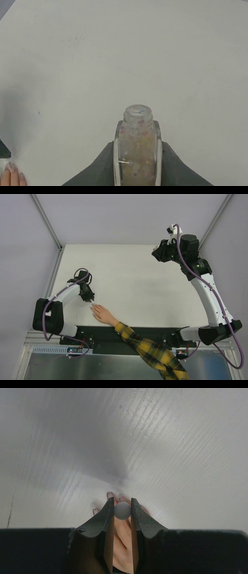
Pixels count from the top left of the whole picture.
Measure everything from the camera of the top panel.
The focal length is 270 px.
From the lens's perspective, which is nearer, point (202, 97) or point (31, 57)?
point (202, 97)

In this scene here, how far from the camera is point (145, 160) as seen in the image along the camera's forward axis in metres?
0.111

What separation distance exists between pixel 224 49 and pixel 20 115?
476 millimetres

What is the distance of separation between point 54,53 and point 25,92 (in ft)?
0.391

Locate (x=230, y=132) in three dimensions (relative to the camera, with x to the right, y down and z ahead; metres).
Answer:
(0.198, 0.074, 0.482)

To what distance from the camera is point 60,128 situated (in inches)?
23.13

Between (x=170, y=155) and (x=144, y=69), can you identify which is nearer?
(x=170, y=155)

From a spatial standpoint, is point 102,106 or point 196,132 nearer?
point 196,132

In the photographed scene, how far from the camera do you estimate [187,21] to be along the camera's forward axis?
607mm

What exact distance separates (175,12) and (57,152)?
0.407 meters

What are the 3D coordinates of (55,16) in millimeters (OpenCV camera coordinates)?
(-180, -201, 736)

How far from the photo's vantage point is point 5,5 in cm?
87.7

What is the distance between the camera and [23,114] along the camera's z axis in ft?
2.078

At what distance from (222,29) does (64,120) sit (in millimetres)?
396

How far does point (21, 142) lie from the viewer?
0.602 metres

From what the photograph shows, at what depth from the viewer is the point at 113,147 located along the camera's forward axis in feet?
0.419

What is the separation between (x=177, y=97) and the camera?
0.539 m
